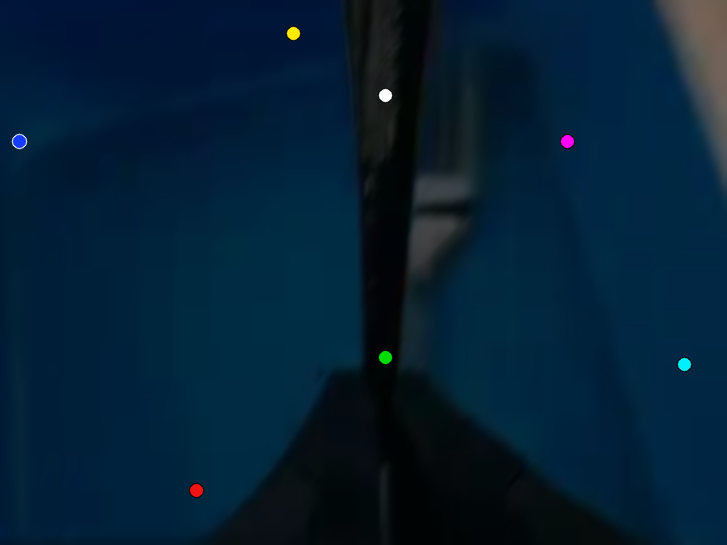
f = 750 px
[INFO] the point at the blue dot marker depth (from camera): 8.8 inches
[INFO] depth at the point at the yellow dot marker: 8.3 inches
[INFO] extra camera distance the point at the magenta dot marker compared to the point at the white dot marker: 4.8 inches
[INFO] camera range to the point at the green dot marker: 3.9 inches
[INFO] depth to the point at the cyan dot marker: 6.6 inches
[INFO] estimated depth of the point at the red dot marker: 7.6 inches
